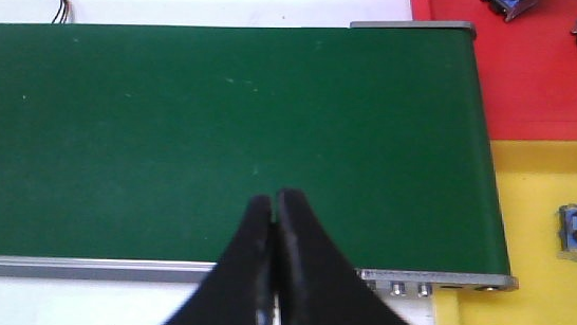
Looking through the gripper camera, what's the vertical distance between the gripper's aim line and the yellow tray located at (563, 300) (inches)? Roughly is fine. Down: 6 inches.
I'm aiming for the yellow tray located at (563, 300): left or right from here? Right.
The red tray located at (542, 92) - right of the hand or not? Yep.
would 4 inches of forward travel leave the gripper short of the red tray located at (542, 92) Yep.
